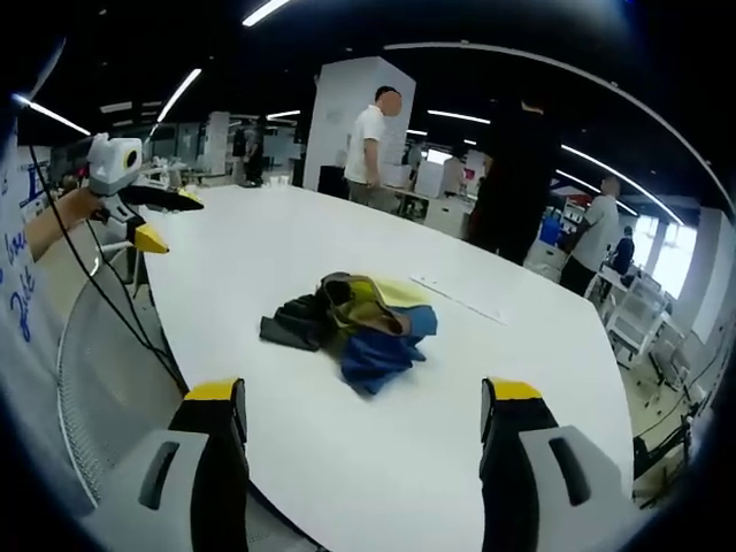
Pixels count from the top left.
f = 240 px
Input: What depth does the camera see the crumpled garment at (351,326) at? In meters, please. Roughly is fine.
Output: 0.37
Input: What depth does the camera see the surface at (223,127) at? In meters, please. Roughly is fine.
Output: 4.14
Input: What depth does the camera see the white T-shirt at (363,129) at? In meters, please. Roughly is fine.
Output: 1.75
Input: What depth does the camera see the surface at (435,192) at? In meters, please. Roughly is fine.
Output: 2.44
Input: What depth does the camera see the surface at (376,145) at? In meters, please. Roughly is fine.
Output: 1.76
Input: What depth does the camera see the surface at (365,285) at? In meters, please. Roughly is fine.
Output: 0.38
